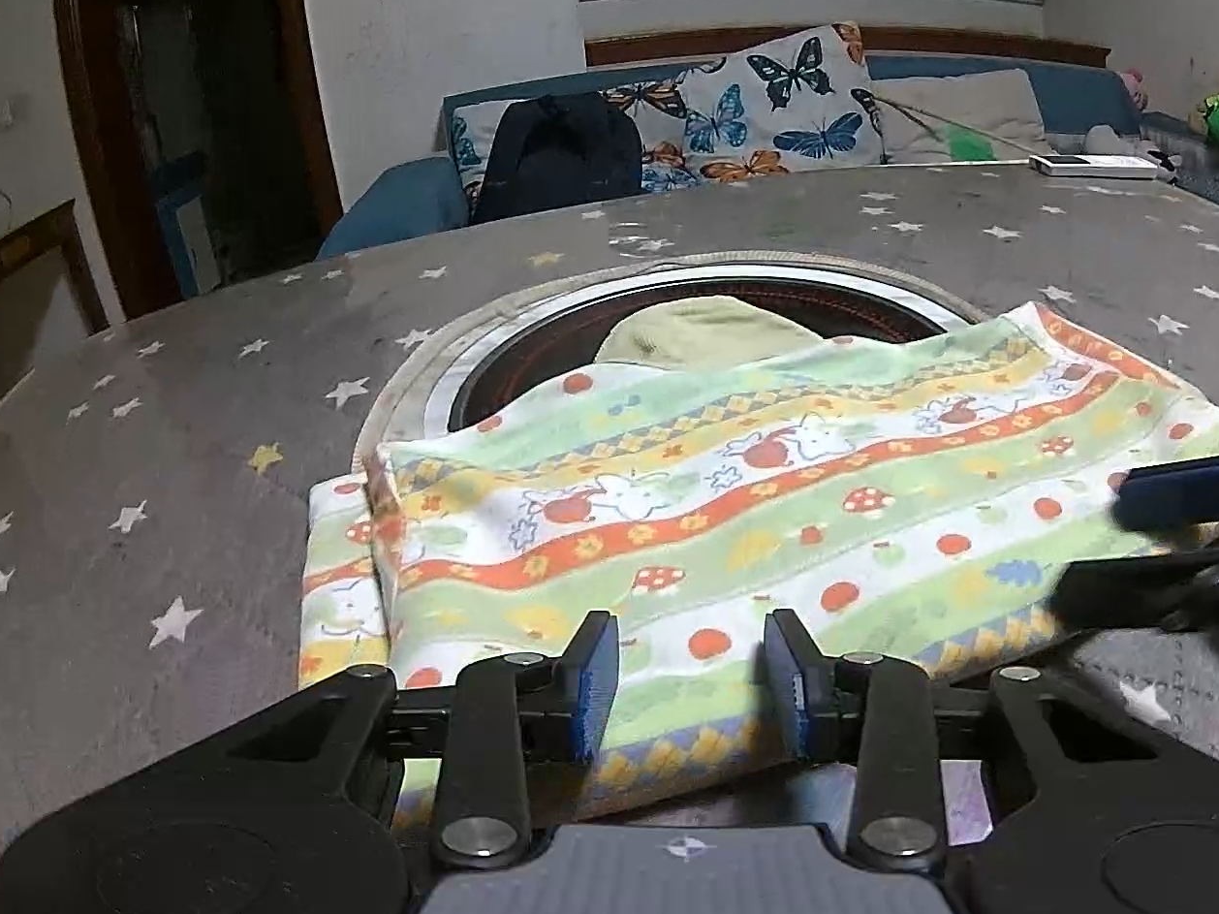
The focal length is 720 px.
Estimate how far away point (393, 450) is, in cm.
24.1
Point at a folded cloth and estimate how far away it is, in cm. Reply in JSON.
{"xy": [764, 489], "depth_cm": 21.1}
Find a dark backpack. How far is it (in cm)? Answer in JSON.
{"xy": [560, 160], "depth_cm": 132.4}
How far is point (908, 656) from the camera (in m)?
0.157
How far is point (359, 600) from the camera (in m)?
0.193
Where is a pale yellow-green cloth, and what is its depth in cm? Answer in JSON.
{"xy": [705, 334], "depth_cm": 30.9}
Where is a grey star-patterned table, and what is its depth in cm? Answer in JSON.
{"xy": [153, 451], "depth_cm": 30.2}
